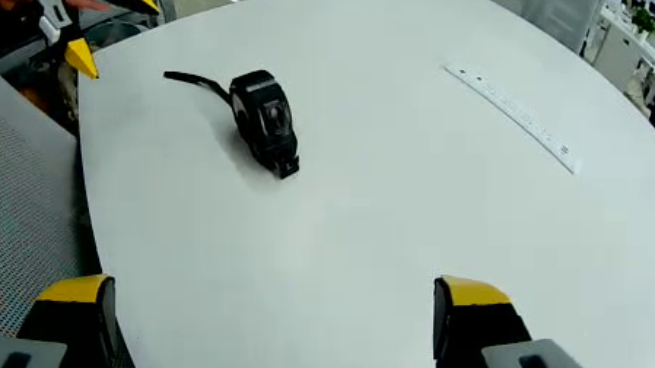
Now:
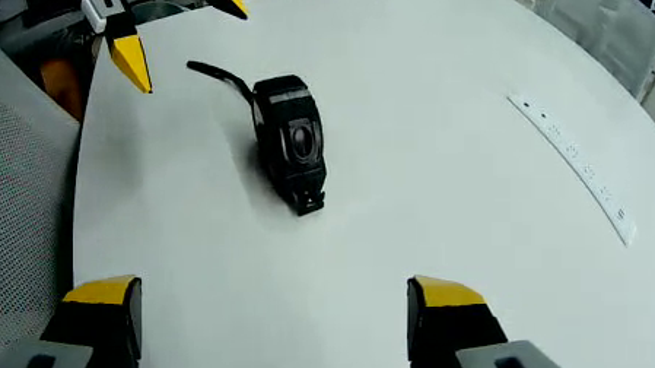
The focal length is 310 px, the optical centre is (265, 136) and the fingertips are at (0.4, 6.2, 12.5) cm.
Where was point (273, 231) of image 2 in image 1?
[259, 193]
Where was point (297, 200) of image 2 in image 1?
[278, 167]
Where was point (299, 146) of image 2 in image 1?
[275, 121]
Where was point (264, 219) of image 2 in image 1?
[251, 184]
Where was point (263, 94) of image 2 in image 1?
[240, 86]
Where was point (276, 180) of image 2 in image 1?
[258, 153]
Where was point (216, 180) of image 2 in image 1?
[205, 162]
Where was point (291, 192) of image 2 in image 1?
[271, 160]
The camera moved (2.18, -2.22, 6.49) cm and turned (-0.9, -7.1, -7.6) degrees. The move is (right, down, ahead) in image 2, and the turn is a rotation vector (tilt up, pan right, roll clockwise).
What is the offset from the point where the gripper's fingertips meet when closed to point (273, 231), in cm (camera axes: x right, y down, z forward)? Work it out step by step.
Match in image 1: (259, 193)
Lens distortion: small
With the camera's turn undone = (259, 193) rotated by (0.9, 7.1, 7.6) degrees = (290, 189)
Disparity in y = 189 - 231 = -42 px
Pixels from centre = 189 - 136 = 53 px
Depth = (focal length · move down - pixels from centre · move ahead) / disparity = (310 · (-2.22) - 53 · 6.49) / (-42) = (-688.2 - 343.97) / (-42) = -1032.17 / (-42) = 24.6 cm
Right of the camera ≈ 0.6 cm
Down from the camera ≈ 7.8 cm
Offset = (right, down, depth) - fingertips = (0.6, 7.8, 24.6) - (0.4, 6.2, 12.5) = (0.2, 1.6, 12.1) cm
Is that point where the fingertips would close? no
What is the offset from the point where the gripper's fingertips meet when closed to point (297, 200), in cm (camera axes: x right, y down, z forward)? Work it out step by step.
Match in image 1: (278, 167)
Lens distortion: small
With the camera's turn undone = (278, 167) rotated by (0.9, 7.1, 7.6) degrees = (313, 166)
Disparity in y = 166 - 200 = -34 px
Pixels from centre = 166 - 136 = 30 px
Depth = (focal length · move down - pixels from centre · move ahead) / disparity = (310 · (-2.22) - 30 · 6.49) / (-34) = (-688.2 - 194.7) / (-34) = -882.9 / (-34) = 26.0 cm
Right of the camera = (x - centre x) · depth / focal length = (297 - 265) · 26.0 / 310 = 2.7 cm
Down from the camera = (y - centre y) · depth / focal length = (200 - 136) · 26.0 / 310 = 5.4 cm
Offset = (right, down, depth) - fingertips = (2.7, 5.4, 26.0) - (0.4, 6.2, 12.5) = (2.3, -0.8, 13.5) cm
Is that point where the fingertips would close? no
